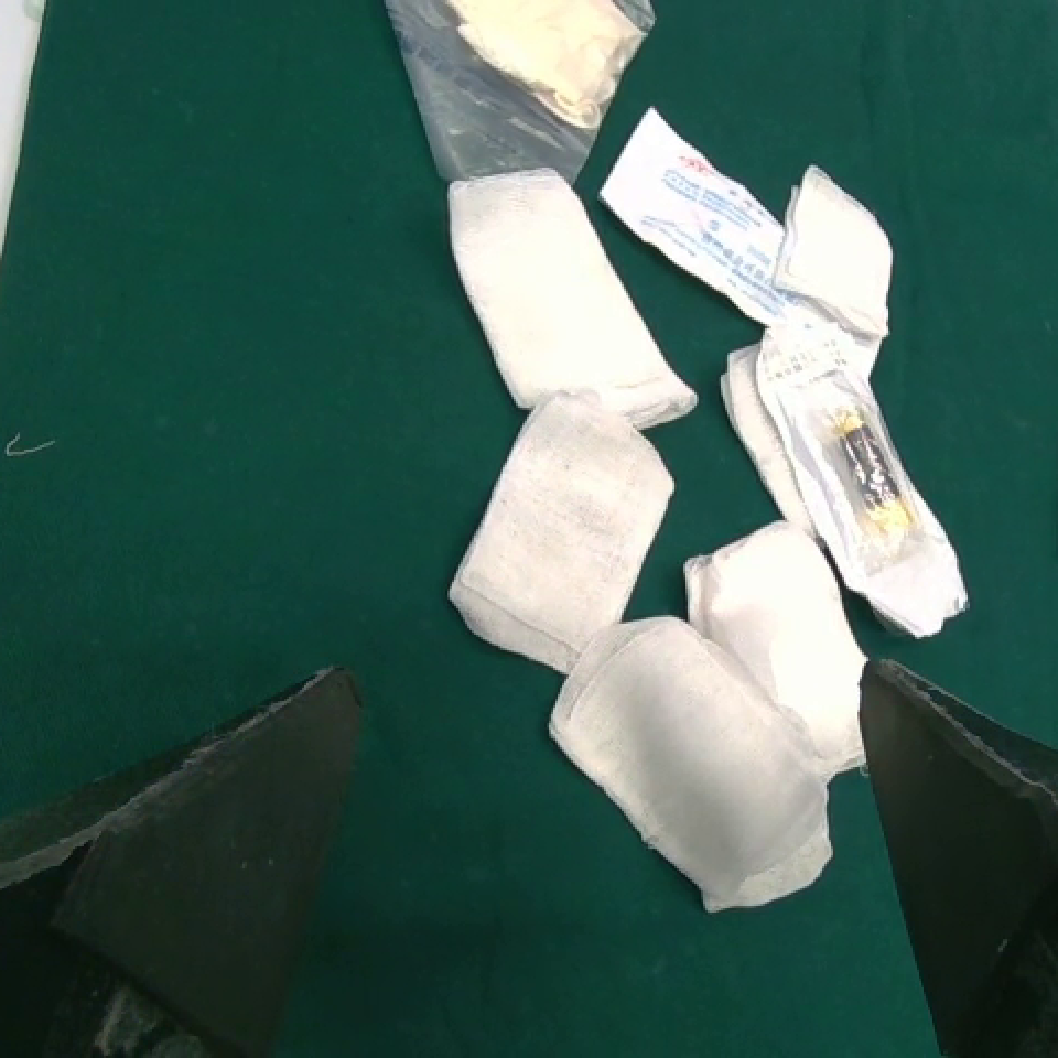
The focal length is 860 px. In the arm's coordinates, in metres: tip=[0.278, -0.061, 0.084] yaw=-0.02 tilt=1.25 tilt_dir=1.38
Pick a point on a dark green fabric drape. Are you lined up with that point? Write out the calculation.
Dark green fabric drape: pixel (236, 331)
Where the gripper would land if it went straight down: (481, 732)
Error right in the image ≈ -0.069 m
Error up in the image ≈ 0.092 m
Image right, in the arm's axes = (cos(yaw), sin(yaw)) = (cos(-0.02), sin(-0.02)) = (1.000, -0.020)
Image up, in the arm's axes = (-sin(yaw), cos(yaw)) = (0.020, 1.000)
Move = error right × image right + error up × image up = -0.069 × (1.000, -0.020) + 0.092 × (0.020, 1.000) = (-0.067, 0.093) m
Target = tip + move = (0.278, -0.061) + (-0.067, 0.093) = (0.211, 0.032) m
Distance to move = √((-0.067)² + 0.093²) = 0.115 m
Lined up (within 0.02 m)? 0.115 ≥ 0.02, so no
